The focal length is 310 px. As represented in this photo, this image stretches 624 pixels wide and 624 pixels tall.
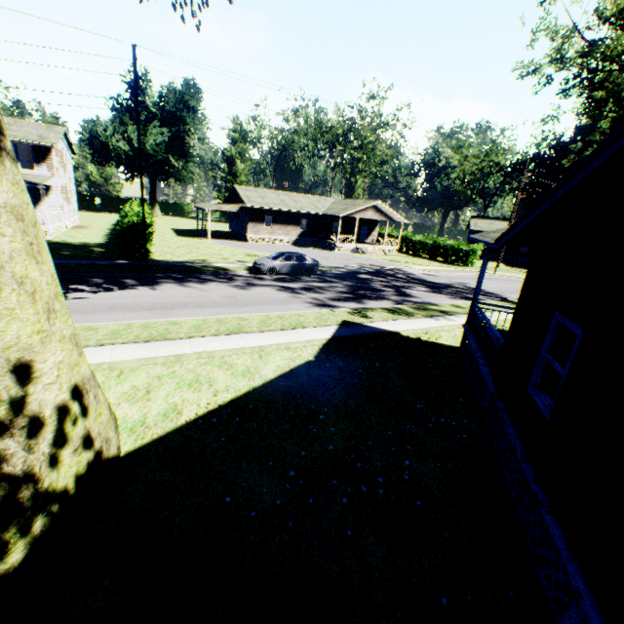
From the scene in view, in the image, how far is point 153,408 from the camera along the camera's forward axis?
24.2 feet

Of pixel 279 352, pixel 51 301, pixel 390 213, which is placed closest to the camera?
pixel 51 301

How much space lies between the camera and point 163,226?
155ft

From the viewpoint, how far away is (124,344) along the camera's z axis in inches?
394

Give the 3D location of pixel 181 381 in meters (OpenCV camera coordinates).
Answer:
(-3.56, 1.91, 8.54)

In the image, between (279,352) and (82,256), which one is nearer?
(279,352)

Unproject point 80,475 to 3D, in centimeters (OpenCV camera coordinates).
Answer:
(-339, 239, 457)

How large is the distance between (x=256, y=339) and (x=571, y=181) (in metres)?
9.46

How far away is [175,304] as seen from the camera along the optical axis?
14.5 meters

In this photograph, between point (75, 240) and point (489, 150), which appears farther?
point (489, 150)

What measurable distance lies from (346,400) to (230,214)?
43018mm

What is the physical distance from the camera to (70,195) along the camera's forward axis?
117ft

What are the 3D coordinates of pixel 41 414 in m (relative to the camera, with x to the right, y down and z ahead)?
(-3.58, 1.36, 4.13)

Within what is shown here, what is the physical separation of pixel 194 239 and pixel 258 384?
32.7 metres

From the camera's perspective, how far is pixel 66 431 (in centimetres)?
444

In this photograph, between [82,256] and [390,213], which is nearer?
[82,256]

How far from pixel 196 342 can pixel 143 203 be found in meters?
12.8

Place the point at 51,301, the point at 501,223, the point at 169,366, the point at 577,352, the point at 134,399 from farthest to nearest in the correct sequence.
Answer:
the point at 501,223 → the point at 169,366 → the point at 134,399 → the point at 577,352 → the point at 51,301

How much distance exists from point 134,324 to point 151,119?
6588cm

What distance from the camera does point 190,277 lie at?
1961 centimetres

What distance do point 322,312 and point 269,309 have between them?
2.58m

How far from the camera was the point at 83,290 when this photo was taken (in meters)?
15.0

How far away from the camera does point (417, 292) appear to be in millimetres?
22438
